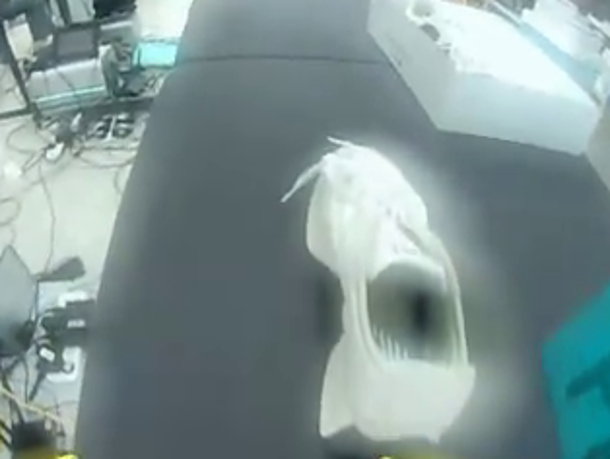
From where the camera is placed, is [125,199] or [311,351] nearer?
[311,351]

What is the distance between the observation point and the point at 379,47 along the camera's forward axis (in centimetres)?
72.5

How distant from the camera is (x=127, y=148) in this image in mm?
1675

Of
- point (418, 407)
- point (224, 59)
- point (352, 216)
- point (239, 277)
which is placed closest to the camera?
point (418, 407)

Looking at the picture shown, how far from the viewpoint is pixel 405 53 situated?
0.622m

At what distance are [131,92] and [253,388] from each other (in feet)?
6.398

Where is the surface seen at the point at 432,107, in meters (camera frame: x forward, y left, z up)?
(0.552, -0.184, 0.178)

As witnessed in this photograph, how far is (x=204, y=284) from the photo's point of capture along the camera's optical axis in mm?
344

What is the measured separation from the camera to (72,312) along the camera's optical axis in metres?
0.956

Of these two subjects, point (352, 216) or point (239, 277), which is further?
point (239, 277)

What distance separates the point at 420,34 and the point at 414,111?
12.6cm

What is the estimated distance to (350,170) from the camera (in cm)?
30.3

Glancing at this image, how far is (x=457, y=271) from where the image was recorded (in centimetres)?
38.1

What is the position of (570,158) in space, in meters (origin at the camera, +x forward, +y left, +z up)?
(0.568, -0.437, 0.139)

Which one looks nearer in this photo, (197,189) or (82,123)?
(197,189)

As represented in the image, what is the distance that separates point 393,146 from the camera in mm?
503

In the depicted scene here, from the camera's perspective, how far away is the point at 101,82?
172.3 cm

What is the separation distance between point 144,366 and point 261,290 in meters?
0.116

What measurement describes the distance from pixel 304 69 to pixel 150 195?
35.2 centimetres

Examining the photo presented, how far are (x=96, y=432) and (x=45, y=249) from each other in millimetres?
1287

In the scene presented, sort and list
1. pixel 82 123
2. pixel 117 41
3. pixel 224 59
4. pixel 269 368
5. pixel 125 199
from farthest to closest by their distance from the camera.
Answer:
1. pixel 117 41
2. pixel 82 123
3. pixel 224 59
4. pixel 125 199
5. pixel 269 368

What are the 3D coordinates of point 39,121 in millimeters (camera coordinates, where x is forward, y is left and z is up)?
(1784, 1333, 641)

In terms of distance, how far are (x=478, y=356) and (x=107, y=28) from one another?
2403 mm
